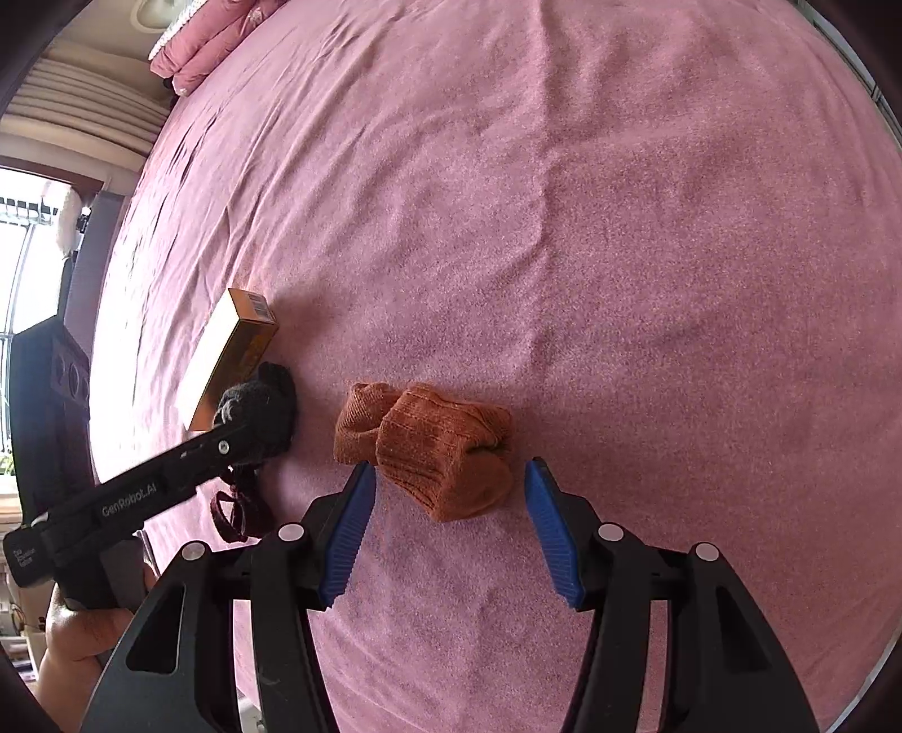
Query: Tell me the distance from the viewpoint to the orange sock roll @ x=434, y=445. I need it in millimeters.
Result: I'd estimate 119 millimeters.
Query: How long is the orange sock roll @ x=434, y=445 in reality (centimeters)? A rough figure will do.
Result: Around 8 centimeters long.
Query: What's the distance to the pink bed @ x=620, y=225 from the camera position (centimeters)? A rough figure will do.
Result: Close to 13 centimeters.
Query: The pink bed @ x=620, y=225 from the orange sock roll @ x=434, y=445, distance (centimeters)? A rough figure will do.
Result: Around 12 centimeters.
